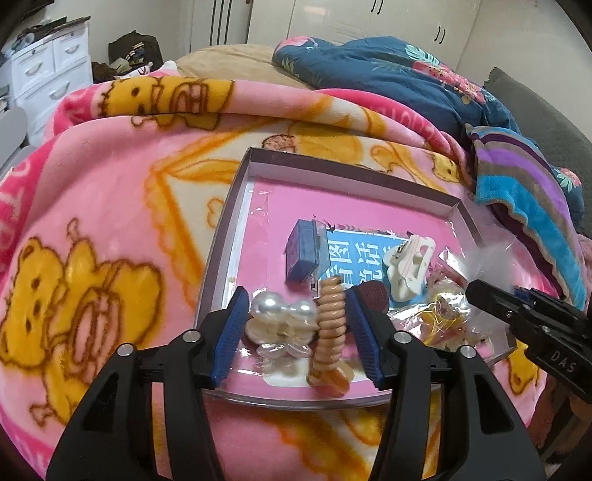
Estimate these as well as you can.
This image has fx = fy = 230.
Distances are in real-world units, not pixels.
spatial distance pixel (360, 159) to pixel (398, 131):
0.133m
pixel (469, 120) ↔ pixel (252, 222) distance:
0.599m
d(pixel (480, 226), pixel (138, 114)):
0.576m
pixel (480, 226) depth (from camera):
0.311m
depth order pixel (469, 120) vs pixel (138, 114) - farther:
pixel (469, 120)
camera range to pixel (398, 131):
0.380m
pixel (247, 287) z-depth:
0.179m
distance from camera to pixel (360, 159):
0.340m
